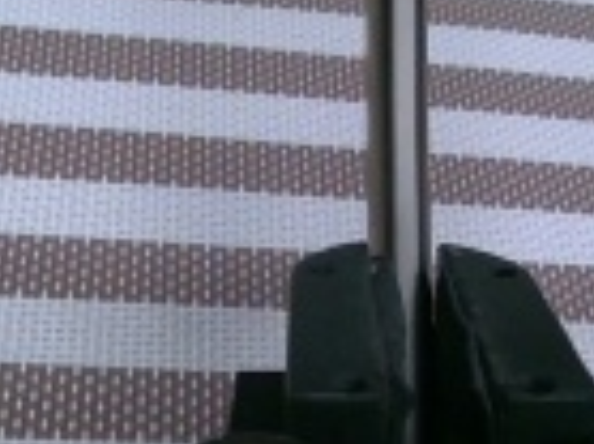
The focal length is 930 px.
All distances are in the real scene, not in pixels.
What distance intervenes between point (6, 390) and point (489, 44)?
0.115m

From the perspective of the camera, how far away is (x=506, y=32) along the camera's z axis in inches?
7.54

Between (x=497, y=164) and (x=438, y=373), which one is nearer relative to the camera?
(x=438, y=373)

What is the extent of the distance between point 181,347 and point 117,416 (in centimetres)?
1.4

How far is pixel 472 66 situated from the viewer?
184 millimetres

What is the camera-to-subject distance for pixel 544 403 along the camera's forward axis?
0.075 m

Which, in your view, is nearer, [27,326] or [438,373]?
[438,373]

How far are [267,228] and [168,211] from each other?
1.6 centimetres

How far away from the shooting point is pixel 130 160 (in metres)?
0.160

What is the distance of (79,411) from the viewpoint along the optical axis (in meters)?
0.133

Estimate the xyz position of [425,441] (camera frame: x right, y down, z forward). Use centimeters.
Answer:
(1.3, 2.3, 9.3)

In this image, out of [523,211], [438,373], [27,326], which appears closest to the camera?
[438,373]

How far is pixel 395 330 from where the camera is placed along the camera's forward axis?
0.304ft

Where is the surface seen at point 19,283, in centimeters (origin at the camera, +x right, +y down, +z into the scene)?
(-4.2, 1.0, 14.4)

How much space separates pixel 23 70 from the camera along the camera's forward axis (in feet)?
0.552

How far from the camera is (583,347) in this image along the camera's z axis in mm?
150
